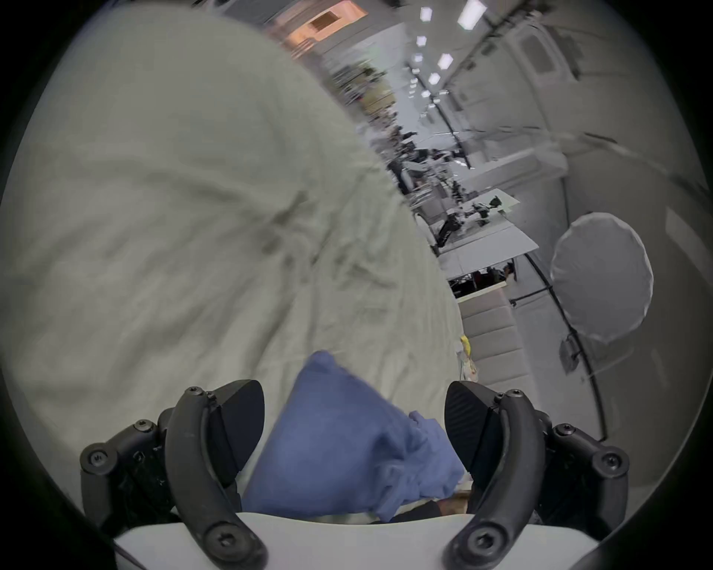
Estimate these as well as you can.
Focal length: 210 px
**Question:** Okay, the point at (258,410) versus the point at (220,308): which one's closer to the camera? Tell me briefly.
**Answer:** The point at (258,410) is closest.

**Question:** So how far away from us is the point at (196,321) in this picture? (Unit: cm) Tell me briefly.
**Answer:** Around 10.2 centimetres.

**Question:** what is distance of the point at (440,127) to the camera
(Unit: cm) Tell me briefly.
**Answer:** Its depth is about 523.5 centimetres.

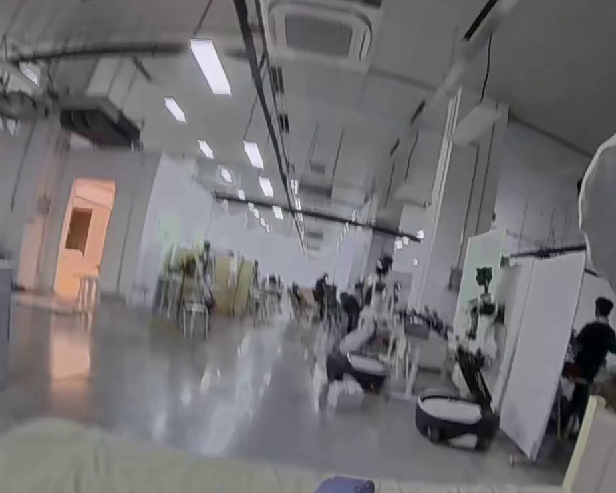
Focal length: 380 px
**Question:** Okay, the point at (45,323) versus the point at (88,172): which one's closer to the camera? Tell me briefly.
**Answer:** The point at (45,323) is closest.

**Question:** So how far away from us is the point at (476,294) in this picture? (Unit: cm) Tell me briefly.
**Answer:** Around 294.9 centimetres.

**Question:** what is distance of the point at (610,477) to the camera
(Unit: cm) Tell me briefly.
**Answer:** Its depth is about 82.4 centimetres.

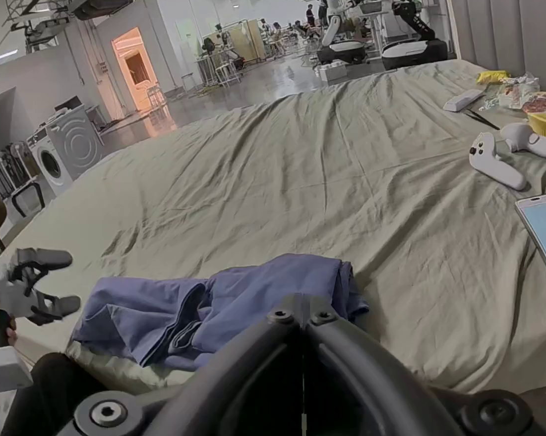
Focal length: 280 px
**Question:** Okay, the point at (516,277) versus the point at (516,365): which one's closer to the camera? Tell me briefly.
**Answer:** The point at (516,365) is closest.

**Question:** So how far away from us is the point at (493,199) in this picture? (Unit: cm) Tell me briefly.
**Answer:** Around 33.0 centimetres.

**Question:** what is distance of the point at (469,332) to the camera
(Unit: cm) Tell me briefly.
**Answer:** Its depth is about 22.4 centimetres.

